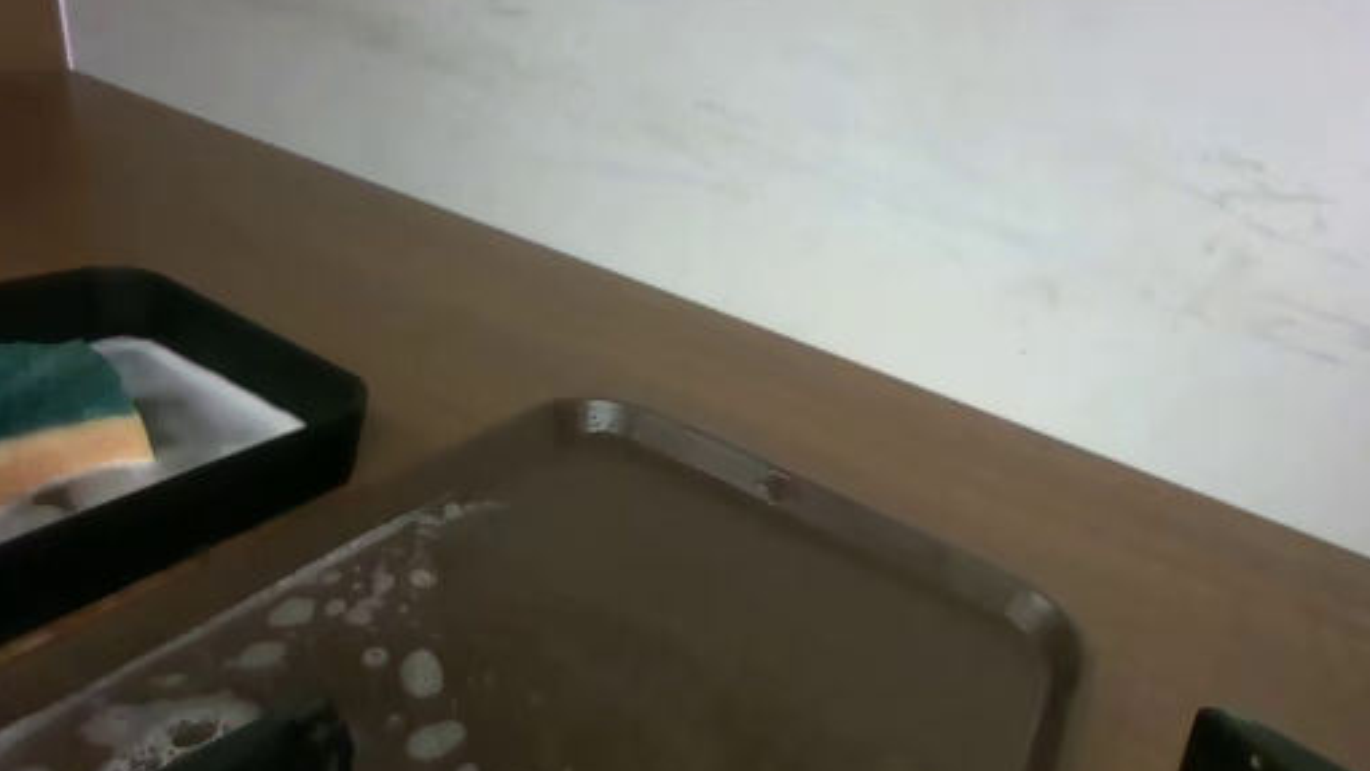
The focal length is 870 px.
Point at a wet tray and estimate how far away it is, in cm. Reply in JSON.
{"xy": [699, 697], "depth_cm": 33.2}
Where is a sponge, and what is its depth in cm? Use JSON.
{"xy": [25, 420], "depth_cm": 34.5}
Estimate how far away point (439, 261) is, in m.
0.644
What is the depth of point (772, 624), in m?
0.376
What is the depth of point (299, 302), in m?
0.545
